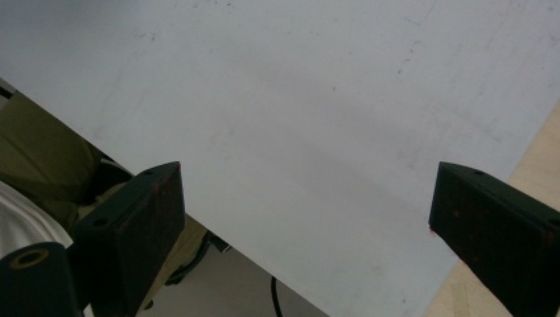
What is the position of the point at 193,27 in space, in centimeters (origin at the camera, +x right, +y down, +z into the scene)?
(-9.1, -13.9, 30.3)

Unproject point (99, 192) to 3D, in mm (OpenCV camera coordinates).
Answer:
(-347, 65, 550)

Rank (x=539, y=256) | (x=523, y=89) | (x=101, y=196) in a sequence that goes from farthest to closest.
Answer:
(x=101, y=196) → (x=523, y=89) → (x=539, y=256)

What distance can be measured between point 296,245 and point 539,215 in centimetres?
21.1

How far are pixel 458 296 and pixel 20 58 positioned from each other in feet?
1.711

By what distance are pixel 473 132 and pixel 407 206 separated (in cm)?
8.4

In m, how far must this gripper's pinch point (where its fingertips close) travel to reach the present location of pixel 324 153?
0.152

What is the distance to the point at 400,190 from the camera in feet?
0.819

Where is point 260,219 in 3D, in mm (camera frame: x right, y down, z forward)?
(-17, 57, 267)

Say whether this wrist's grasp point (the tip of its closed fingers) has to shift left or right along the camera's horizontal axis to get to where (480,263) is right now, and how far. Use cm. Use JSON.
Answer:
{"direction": "right", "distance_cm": 4.7}

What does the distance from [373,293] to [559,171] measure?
18.7 centimetres

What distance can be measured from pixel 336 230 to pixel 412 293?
83 millimetres

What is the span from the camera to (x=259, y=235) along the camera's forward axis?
0.267 meters

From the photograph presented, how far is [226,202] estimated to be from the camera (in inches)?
10.79

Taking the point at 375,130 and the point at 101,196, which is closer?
the point at 375,130

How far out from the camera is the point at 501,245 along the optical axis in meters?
0.072

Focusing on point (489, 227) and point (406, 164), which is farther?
point (406, 164)

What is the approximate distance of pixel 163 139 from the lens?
0.295m

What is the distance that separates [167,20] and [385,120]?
25.1cm

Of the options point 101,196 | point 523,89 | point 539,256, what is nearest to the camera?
point 539,256

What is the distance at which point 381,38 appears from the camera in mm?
268

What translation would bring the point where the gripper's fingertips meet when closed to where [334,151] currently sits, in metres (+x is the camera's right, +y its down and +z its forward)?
(0.041, -0.013, 0.147)

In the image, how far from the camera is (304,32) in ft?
0.924

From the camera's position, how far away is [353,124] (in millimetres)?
260

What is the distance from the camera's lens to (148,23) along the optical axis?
313 millimetres

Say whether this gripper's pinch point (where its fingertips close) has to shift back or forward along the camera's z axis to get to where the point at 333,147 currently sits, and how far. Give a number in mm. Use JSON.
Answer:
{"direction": "forward", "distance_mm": 148}
